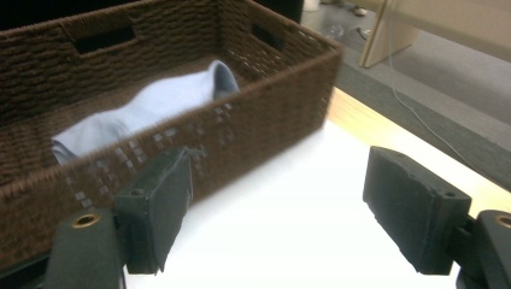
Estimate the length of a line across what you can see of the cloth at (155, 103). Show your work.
True span: about 22.7 cm
Edges: (52, 147), (231, 72)
Apparent span = sqrt((231 - 52)^2 + (147 - 72)^2) = 194 px
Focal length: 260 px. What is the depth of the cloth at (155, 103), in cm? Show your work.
Distance from the camera = focal length * true span / apparent span = 260 * 22.7 / 194 = 30.4 cm
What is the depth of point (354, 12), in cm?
228.5
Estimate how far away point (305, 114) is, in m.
0.319
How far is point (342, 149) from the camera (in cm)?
34.5
